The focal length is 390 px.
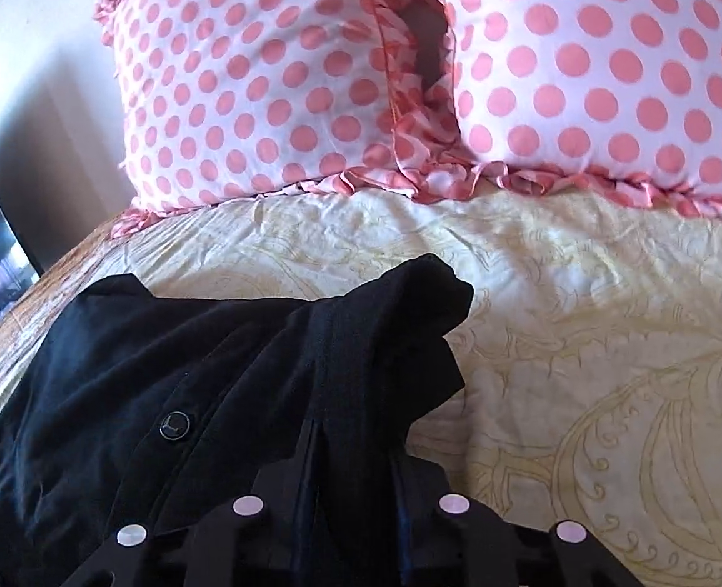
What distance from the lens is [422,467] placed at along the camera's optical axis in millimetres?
96

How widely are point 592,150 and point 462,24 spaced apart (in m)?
0.160

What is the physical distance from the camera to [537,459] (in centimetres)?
12.6

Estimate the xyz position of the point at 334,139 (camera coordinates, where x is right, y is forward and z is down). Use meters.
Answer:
(-0.024, 0.354, -0.150)

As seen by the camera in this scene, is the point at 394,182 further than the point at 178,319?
Yes

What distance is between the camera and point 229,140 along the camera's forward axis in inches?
15.23

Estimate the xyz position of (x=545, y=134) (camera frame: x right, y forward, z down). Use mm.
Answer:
(147, 267, -131)

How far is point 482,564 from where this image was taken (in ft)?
0.194

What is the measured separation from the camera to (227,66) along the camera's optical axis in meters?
0.350

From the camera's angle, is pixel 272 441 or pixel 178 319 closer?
pixel 272 441

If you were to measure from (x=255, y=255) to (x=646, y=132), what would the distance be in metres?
0.332

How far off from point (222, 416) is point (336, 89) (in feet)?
1.032

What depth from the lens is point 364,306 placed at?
0.149 meters

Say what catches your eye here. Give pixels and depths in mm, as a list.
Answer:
- pants (227, 379): 173 mm
- button (174, 426): 151 mm

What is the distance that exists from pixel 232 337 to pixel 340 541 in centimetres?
13.0

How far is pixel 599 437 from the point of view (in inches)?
4.97

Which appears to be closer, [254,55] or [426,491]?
[426,491]

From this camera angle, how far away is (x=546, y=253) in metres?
0.225
